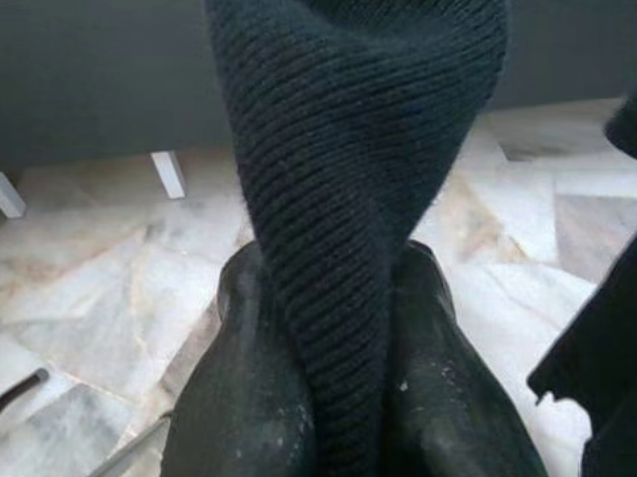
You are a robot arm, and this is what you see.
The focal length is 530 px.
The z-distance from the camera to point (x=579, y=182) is 1.06 metres.
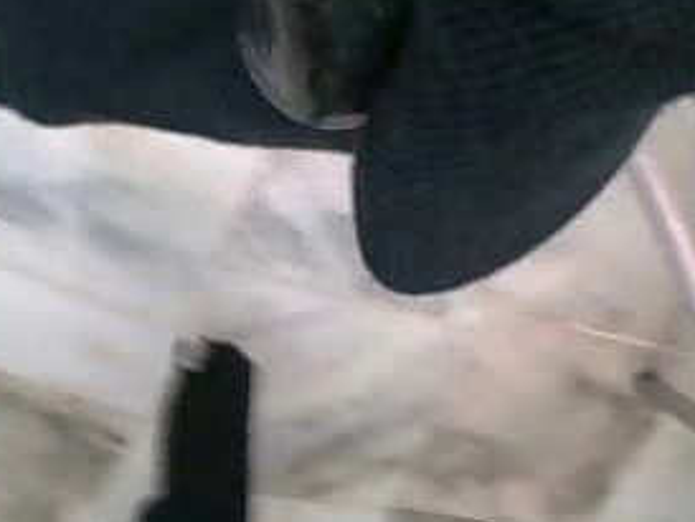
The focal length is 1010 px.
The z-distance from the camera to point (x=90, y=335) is 0.95 metres.
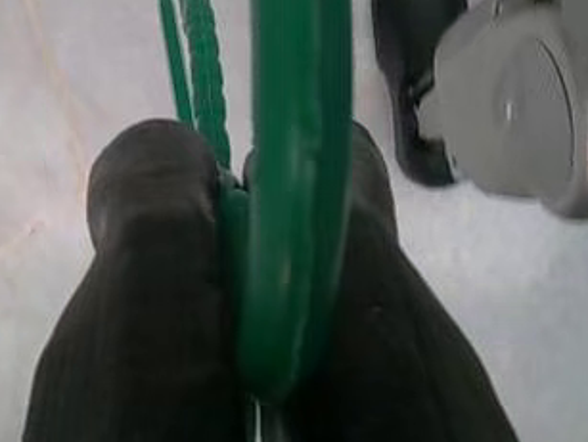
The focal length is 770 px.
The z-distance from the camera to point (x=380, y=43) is 0.61 metres.
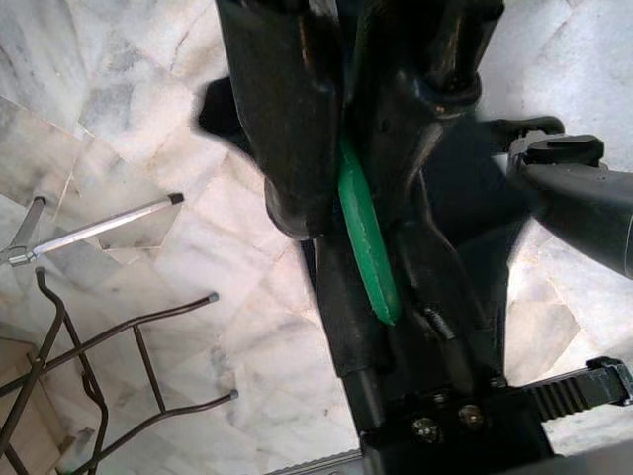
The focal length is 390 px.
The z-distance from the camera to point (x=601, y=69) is 0.67 metres.
